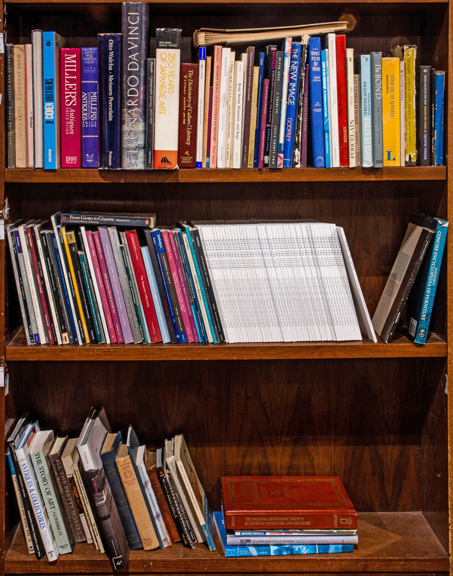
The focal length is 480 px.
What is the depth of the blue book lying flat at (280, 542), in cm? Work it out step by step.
Edges: (215, 527), (353, 551)
Real span ≈ 37.0 cm
Apparent span = √((353 - 215)² + (551 - 527)²) = 140 px
Distance = focal length × real span / apparent span = 480 × 37.0 / 140 = 126.9 cm
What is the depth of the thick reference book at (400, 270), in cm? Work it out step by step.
Edges: (426, 215), (379, 336)
Real span ≈ 33.7 cm
Apparent span = √((426 - 379)² + (336 - 215)²) = 130 px
Distance = focal length × real span / apparent span = 480 × 33.7 / 130 = 124.4 cm
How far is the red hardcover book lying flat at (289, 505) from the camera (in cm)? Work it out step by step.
Edges: (222, 502), (351, 503)
Real span ≈ 34.5 cm
Apparent span = √((351 - 222)² + (503 - 502)²) = 129 px
Distance = focal length × real span / apparent span = 480 × 34.5 / 129 = 128.4 cm
